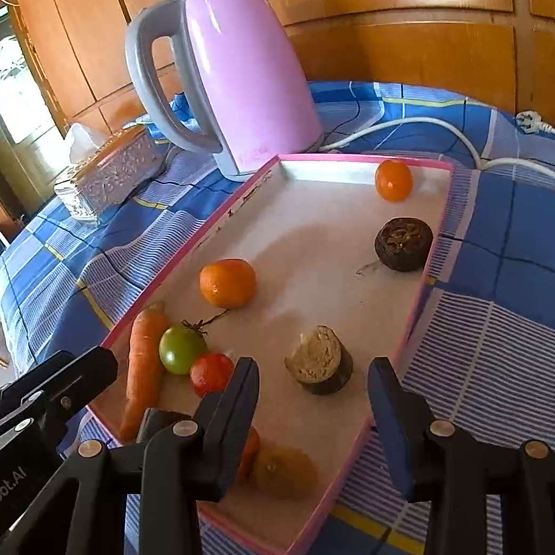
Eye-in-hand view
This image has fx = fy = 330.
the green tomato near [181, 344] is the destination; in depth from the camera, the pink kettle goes closer
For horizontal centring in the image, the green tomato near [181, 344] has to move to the right.
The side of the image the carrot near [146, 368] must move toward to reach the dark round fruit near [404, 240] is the right.
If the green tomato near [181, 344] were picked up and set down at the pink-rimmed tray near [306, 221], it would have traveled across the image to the right.
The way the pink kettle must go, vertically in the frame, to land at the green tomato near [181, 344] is down.
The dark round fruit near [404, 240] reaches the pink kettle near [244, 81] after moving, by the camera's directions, 13.2cm left, 17.8cm up and 7.9cm forward.
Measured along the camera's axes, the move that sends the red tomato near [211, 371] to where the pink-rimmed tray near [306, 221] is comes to 5.2cm right, 10.2cm up and 11.3cm forward.
